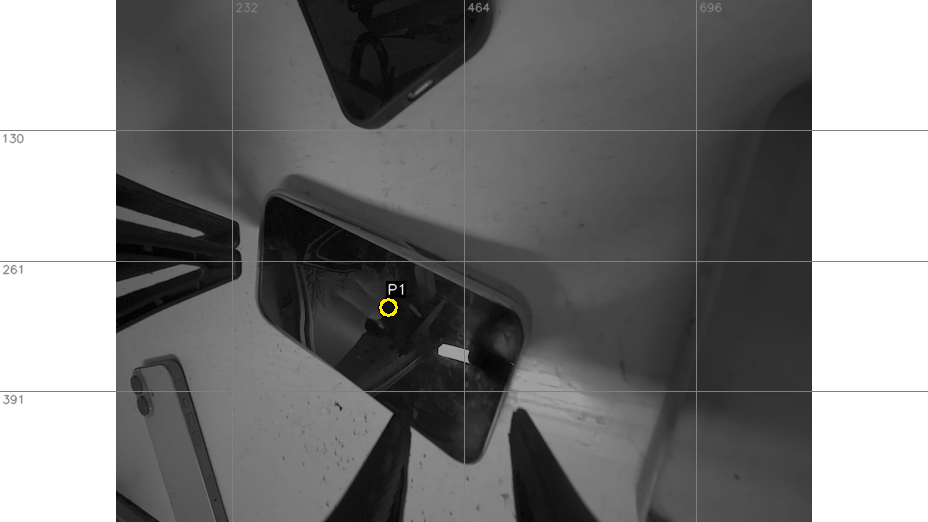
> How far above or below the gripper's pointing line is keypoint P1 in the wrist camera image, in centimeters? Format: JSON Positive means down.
{"down_cm": -1.1}
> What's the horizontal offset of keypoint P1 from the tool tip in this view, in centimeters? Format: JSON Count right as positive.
{"right_cm": -3.0}
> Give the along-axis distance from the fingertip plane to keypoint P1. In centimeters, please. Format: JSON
{"value_cm": 4.4}
